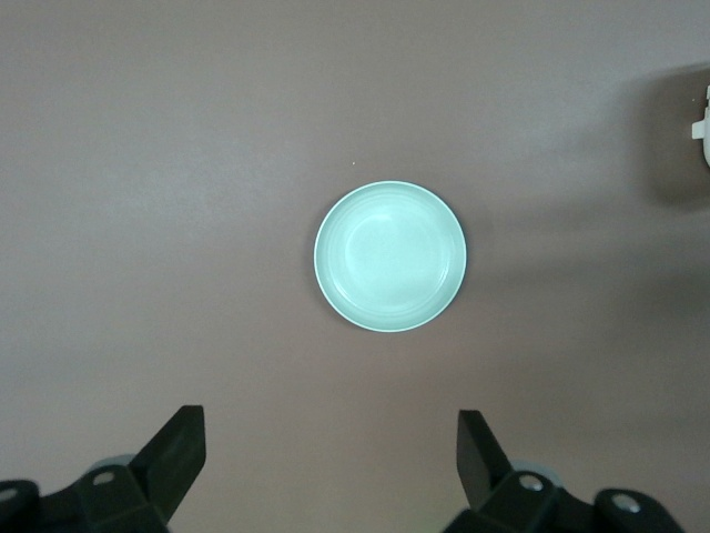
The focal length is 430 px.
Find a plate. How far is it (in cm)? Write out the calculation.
Position in the image: (391, 243)
Endpoints: (314, 256), (466, 256)
Size in pixels = 466 - 314 = 152 px
True size: about 18.8 cm
Distance = focal length * true size / size in pixels = 430 * 18.8 / 152 = 53.2 cm
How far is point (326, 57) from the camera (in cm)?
51.4
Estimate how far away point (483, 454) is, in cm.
11.2
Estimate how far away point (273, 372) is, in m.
0.58
